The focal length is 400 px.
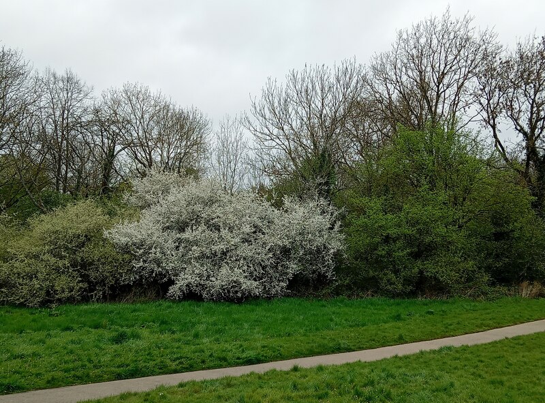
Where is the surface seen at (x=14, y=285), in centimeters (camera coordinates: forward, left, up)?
(1140, 740, -240)

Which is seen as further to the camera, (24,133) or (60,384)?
(24,133)

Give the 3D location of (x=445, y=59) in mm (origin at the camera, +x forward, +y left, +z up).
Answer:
(20281, -8849, 7232)

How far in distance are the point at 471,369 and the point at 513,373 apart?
618 mm

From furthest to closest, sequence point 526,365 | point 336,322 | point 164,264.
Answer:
point 164,264 → point 336,322 → point 526,365

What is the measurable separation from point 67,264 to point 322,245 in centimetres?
846

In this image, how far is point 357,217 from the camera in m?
15.8

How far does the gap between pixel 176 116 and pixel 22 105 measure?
886cm

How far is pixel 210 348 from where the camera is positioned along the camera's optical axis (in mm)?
7492

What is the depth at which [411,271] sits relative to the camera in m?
14.0

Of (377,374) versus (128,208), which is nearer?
(377,374)

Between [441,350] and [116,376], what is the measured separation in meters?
5.85

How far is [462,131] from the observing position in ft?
53.1

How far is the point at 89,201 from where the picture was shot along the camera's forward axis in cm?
1485

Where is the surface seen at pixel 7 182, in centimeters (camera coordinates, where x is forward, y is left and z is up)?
(1983, 1321, 95)

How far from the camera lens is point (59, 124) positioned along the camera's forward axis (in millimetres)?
22391

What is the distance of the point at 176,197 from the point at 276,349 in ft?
27.3

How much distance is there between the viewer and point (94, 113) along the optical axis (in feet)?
75.0

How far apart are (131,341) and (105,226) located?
21.4 feet

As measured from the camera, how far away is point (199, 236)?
13.3 m

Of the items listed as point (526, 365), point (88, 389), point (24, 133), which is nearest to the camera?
point (88, 389)

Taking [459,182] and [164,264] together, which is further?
[459,182]

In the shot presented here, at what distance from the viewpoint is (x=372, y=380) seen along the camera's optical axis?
577 centimetres
